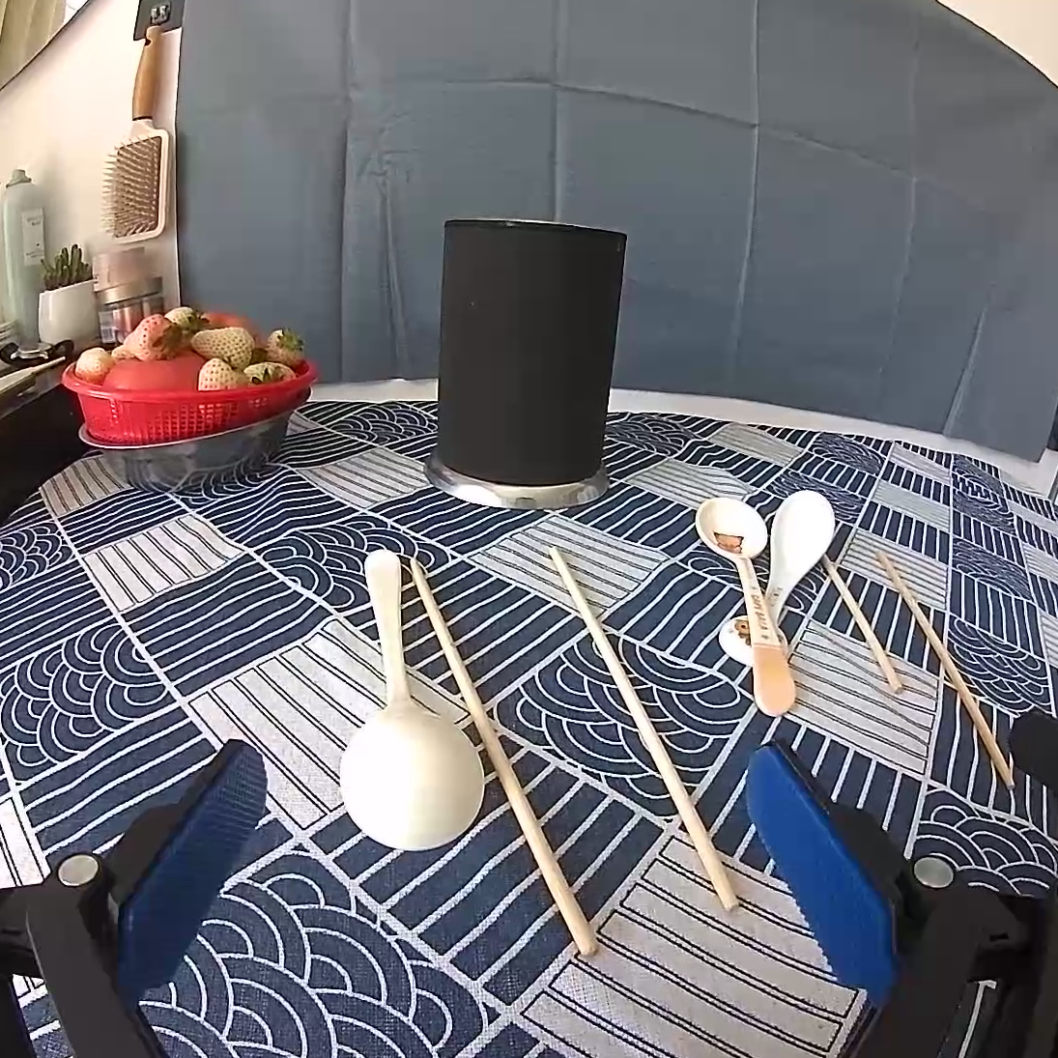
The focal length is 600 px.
If this photo were flipped left-to-right, on which side would the grey cloth located at [840, 183] appear, right or left? -> left
To spot the grey cloth located at [840, 183] near the beginning of an edge-to-edge sweep of the photo, should the sweep begin at the right or left edge? -> right
